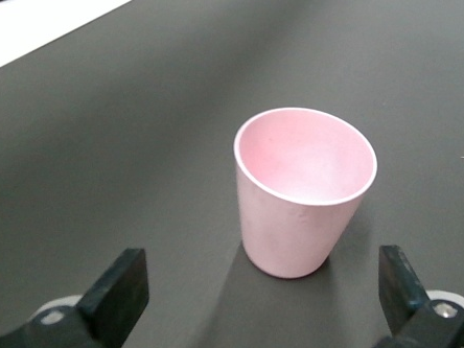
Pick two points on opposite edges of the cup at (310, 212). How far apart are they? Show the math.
Actual size: about 9.6 cm
Endpoints: (301, 108), (315, 270)
Size in the image = sqrt((315 - 301)^2 + (270 - 108)^2) = 163 px
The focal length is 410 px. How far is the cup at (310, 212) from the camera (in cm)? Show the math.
Distance from the camera = focal length * actual size / size in the image = 410 * 9.6 / 163 = 24.1 cm
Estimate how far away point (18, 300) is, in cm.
20.9
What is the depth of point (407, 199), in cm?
31.2
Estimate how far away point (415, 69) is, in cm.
48.6
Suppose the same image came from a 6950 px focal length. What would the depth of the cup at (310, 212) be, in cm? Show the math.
Distance from the camera = focal length * actual size / size in the image = 6950 * 9.6 / 163 = 409.3 cm
